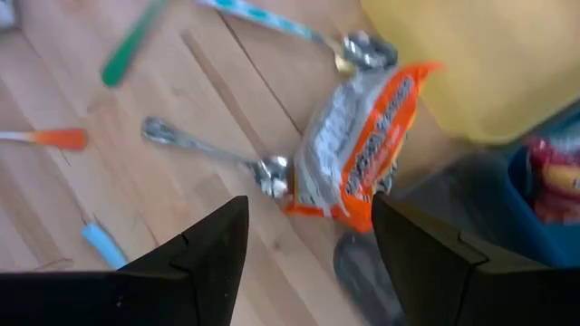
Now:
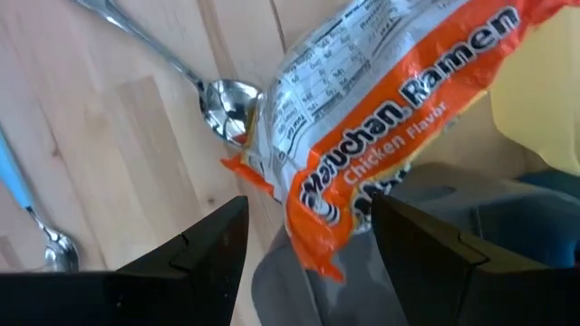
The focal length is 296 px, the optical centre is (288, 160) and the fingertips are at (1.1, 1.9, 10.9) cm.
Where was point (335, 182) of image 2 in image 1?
[360, 185]
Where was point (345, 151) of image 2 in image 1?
[359, 167]
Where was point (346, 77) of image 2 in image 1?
[346, 130]
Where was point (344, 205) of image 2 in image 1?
[373, 194]
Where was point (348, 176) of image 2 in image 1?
[366, 179]
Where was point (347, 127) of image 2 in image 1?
[358, 152]
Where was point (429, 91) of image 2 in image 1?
[389, 121]
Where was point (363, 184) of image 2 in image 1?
[376, 180]
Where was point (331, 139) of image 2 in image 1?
[350, 163]
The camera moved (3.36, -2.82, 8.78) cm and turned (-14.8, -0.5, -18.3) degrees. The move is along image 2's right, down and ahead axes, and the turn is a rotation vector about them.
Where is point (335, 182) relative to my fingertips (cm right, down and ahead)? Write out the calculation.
Match in image 1: (360, 185)
Lens distortion: small
With the camera's turn undone = (360, 185) rotated by (14.8, 0.5, 18.3) degrees = (363, 131)
Disparity in y = 131 - 182 = -51 px
Pixels from centre = 131 - 160 = -29 px
Depth = (focal length · move down - pixels from centre · move ahead) / disparity = (296 · (-2.82) - (-29) · 8.78) / (-51) = (-834.72 - (-254.62)) / (-51) = -580.1 / (-51) = 11.4 cm
Right of the camera = (x - centre x) · depth / focal length = (335 - 288) · 11.4 / 296 = 1.8 cm
Down from the camera = (y - centre y) · depth / focal length = (182 - 160) · 11.4 / 296 = 0.8 cm
From the fingertips = (right, down, depth) - fingertips = (1.8, 0.8, 11.4) - (1.1, 1.9, 10.9) = (0.7, -1.1, 0.5) cm
Would the fingertips close on that exact spot? maybe
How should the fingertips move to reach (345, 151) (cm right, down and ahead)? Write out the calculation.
Match in image 1: (359, 167)
Lens distortion: small
With the camera's turn undone = (359, 167) rotated by (14.8, 0.5, 18.3) degrees = (369, 114)
Disparity in y = 114 - 151 = -37 px
Pixels from centre = 114 - 160 = -46 px
Depth = (focal length · move down - pixels from centre · move ahead) / disparity = (296 · (-2.82) - (-46) · 8.78) / (-37) = (-834.72 - (-403.88)) / (-37) = -430.84 / (-37) = 11.6 cm
Right of the camera = (x - centre x) · depth / focal length = (345 - 288) · 11.6 / 296 = 2.2 cm
Down from the camera = (y - centre y) · depth / focal length = (151 - 160) · 11.6 / 296 = -0.4 cm
From the fingertips = (right, down, depth) - fingertips = (2.2, -0.4, 11.6) - (1.1, 1.9, 10.9) = (1.1, -2.3, 0.7) cm
Would the fingertips close on that exact spot? no
